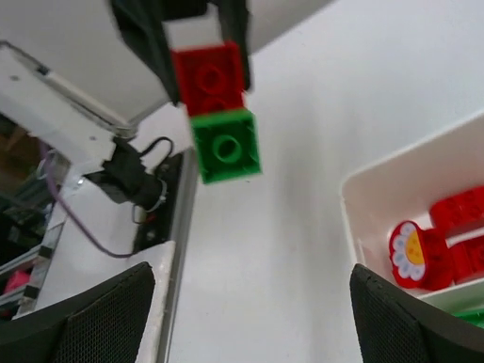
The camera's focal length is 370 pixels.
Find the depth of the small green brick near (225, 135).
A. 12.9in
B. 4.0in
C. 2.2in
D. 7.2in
D.
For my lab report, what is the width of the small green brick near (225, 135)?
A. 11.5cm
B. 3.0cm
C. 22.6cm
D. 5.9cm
B.
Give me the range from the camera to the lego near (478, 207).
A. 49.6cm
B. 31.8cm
B.
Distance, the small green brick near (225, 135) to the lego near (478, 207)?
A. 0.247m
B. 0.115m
A.
